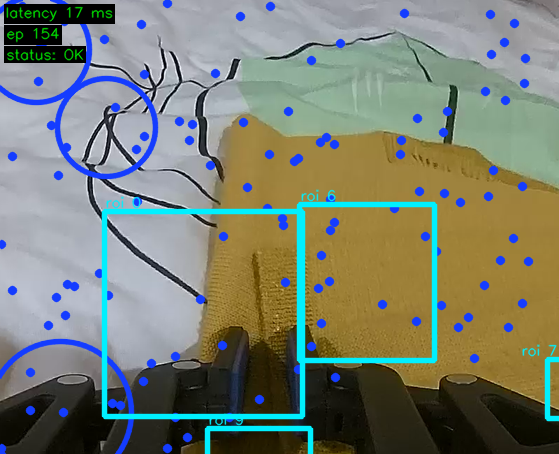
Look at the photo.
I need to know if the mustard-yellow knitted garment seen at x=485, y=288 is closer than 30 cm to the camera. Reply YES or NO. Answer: YES
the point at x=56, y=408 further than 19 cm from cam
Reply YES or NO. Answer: NO
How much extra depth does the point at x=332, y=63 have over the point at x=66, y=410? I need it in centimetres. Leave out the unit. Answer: 23.7
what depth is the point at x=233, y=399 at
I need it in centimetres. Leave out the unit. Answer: 10.4
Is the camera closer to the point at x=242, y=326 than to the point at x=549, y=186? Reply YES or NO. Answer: YES
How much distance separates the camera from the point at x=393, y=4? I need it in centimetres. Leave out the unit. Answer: 42.5
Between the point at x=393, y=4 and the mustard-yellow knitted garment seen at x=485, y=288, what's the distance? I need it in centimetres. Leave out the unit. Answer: 34.1
